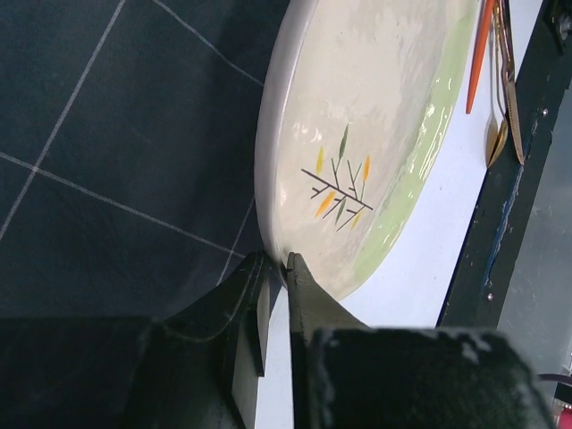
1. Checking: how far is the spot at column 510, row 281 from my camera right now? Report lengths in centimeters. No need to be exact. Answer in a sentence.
As far as I can tell, the spot at column 510, row 281 is 44 centimetres from the camera.
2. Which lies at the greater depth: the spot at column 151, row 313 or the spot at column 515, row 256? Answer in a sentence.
Of the spot at column 151, row 313 and the spot at column 515, row 256, the one with the larger depth is the spot at column 515, row 256.
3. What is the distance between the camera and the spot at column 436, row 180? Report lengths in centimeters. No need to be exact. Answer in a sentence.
The spot at column 436, row 180 lies at roughly 31 centimetres from the camera.
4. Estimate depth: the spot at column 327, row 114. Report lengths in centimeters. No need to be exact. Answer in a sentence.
The distance from the camera to the spot at column 327, row 114 comes out to 15 centimetres.
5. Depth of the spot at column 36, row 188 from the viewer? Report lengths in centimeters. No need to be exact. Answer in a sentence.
Along the camera's viewing axis, the spot at column 36, row 188 is 13 centimetres out.
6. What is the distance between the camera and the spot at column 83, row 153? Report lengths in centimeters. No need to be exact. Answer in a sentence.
The spot at column 83, row 153 lies at roughly 14 centimetres from the camera.
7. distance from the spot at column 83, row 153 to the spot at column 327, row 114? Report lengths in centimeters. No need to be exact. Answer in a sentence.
Taking depth into account, the spot at column 83, row 153 and the spot at column 327, row 114 are 10 centimetres apart.
